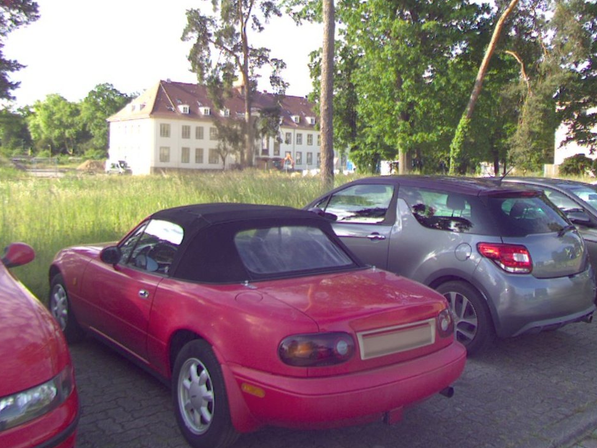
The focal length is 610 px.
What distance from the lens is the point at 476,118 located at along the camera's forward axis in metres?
43.9

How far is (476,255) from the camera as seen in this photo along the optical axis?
5.08 m

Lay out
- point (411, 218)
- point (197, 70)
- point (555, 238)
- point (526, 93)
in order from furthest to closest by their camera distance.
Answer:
point (197, 70) > point (526, 93) > point (411, 218) > point (555, 238)

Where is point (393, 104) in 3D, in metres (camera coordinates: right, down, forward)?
(7.57, -9.19, 48.24)

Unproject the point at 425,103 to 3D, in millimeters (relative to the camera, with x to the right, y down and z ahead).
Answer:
(8930, -8155, 42655)

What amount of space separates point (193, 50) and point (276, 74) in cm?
786

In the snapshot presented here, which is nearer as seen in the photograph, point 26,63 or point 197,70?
point 26,63

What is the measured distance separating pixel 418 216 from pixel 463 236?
53 cm

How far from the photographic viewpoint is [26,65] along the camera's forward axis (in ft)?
145

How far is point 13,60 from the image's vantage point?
141 ft

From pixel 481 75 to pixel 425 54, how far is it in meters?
4.29

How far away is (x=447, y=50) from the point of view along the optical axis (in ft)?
161

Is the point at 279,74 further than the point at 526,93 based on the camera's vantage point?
Yes

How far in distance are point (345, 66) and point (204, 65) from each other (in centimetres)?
2177

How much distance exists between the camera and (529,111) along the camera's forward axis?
4048 cm

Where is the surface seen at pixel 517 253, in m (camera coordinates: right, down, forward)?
(1.76, 0.22, 4.97)

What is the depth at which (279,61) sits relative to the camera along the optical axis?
54.5m

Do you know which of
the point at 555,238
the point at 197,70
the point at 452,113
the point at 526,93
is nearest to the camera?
the point at 555,238

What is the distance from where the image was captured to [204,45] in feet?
178

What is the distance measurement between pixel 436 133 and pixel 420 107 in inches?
101

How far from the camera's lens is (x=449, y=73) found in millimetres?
43069

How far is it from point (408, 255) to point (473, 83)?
130 feet

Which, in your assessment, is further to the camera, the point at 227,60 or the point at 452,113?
the point at 227,60
